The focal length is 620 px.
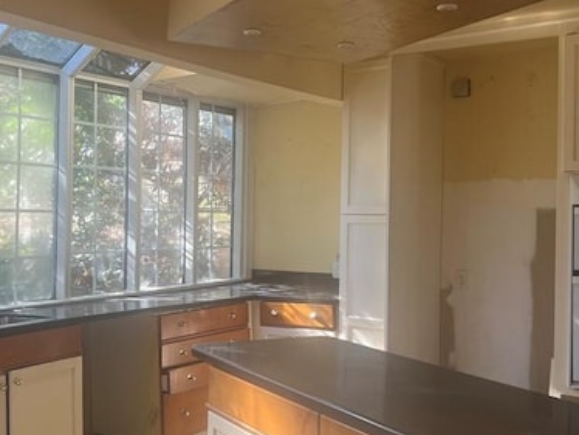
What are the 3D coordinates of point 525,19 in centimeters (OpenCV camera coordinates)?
(114, -96, 310)

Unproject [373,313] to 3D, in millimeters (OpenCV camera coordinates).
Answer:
(508, 584, 3803)

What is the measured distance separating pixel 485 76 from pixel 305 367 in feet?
8.26

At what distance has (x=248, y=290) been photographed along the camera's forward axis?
4462mm

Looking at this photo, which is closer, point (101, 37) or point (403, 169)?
point (101, 37)

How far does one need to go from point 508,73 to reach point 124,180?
248cm

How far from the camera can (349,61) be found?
346 centimetres

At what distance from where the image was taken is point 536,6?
3020 millimetres

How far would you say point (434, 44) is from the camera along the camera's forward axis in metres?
3.55

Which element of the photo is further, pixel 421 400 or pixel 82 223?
pixel 82 223

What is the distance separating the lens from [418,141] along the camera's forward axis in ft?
12.6

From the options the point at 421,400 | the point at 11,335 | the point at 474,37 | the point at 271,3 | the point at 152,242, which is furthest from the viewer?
the point at 152,242

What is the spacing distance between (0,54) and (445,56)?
2.57 meters

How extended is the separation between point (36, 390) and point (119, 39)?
1.71 meters

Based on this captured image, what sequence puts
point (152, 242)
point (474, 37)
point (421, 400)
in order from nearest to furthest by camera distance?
1. point (421, 400)
2. point (474, 37)
3. point (152, 242)

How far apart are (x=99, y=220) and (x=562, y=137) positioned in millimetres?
2693

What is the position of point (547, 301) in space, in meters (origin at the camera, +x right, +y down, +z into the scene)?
(1.44, 0.47, 3.57)

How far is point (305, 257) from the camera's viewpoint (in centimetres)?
483

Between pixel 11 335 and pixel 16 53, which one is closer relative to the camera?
pixel 11 335

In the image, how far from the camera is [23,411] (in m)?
2.91

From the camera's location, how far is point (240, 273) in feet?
16.5

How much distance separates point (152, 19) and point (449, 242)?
2.23 meters

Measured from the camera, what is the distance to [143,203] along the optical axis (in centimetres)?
422
